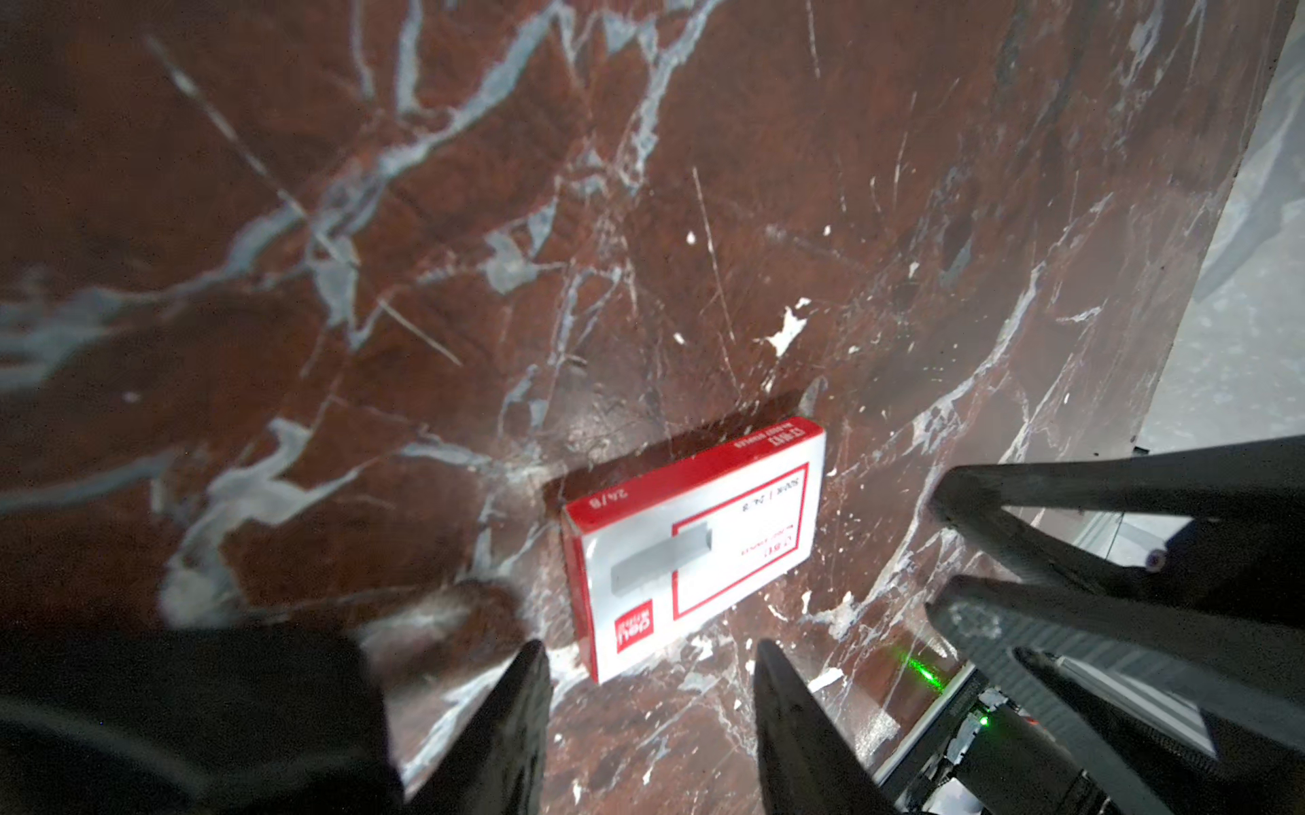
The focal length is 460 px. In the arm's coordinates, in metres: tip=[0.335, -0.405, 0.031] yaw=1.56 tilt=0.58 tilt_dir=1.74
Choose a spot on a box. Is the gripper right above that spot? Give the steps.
Box: at (677, 541)
Going straight down, the gripper lands at: (625, 641)
Error right in the picture ≈ 0.014 m
Error up in the picture ≈ 0.019 m
Picture right, in the arm's axes = (cos(yaw), sin(yaw)) = (cos(1.56), sin(1.56)) = (0.011, 1.000)
Picture up, in the arm's axes = (-sin(yaw), cos(yaw)) = (-1.000, 0.011)
Move = error right × picture right + error up × picture up = 0.014 × (0.011, 1.000) + 0.019 × (-1.000, 0.011) = (-0.019, 0.014) m
New position = tip + move = (0.335, -0.405) + (-0.019, 0.014) = (0.316, -0.391) m
Length of the move = √((-0.019)² + 0.014²) = 0.024 m
Lined up (within 0.02 m)? 0.024 ≥ 0.02, so no
